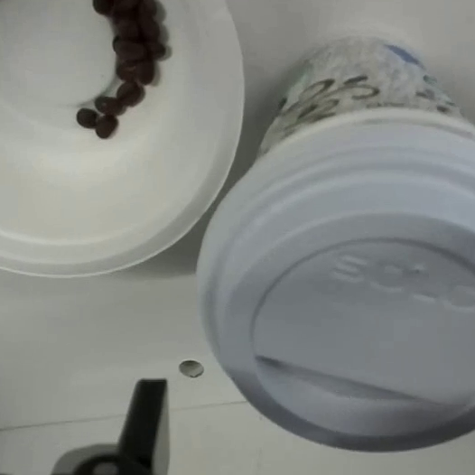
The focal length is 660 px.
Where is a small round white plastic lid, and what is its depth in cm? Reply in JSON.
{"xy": [383, 270], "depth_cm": 14.1}
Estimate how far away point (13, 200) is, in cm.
27.6
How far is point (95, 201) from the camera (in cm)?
27.8
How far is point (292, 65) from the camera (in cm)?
26.4
